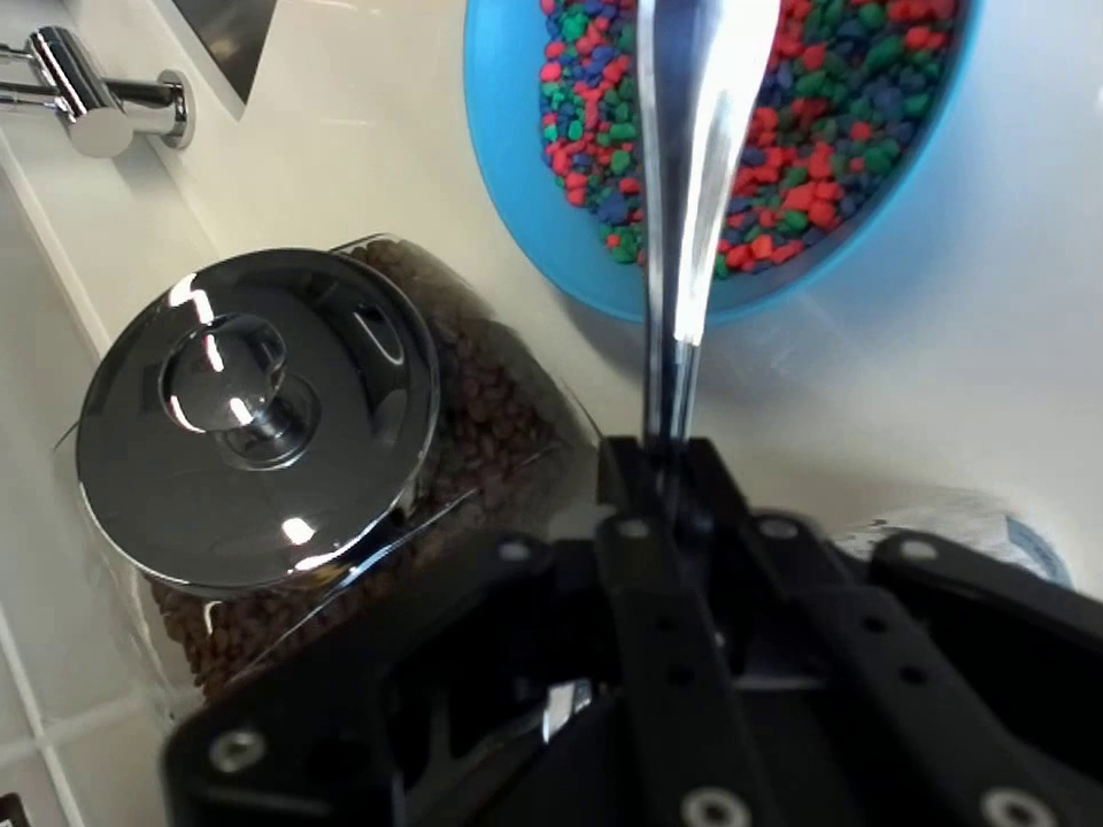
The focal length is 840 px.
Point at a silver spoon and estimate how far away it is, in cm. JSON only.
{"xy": [685, 218], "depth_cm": 13.5}
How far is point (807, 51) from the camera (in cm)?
24.9
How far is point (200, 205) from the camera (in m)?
0.618
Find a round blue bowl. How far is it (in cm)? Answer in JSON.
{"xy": [507, 151], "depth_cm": 31.7}
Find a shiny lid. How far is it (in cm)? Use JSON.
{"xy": [357, 379], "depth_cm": 29.0}
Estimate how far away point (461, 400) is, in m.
0.307
